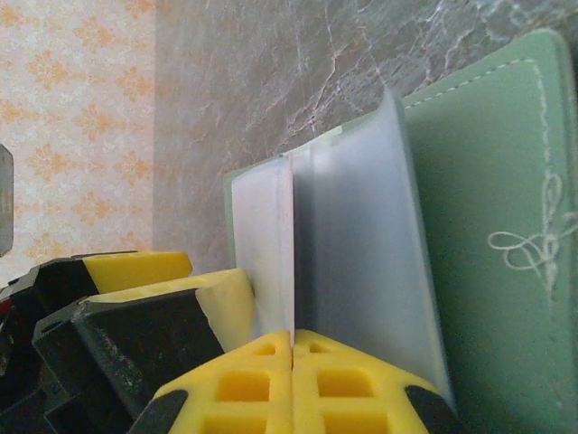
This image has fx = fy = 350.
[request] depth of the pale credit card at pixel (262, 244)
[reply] Roughly 14.8 cm.
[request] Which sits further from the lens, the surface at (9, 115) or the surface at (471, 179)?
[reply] The farther one is the surface at (9, 115).
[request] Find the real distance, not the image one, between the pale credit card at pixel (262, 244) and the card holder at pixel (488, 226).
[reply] It comes to 9.6 cm.
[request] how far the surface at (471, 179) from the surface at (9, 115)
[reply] ~67.1 cm
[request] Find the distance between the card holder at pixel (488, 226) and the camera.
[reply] It's 6.7 cm away.
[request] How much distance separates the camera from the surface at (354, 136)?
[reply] 9.8 cm, roughly.
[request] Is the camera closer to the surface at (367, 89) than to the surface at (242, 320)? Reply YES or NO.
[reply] YES
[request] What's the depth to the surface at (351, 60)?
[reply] About 10.9 cm from the camera.
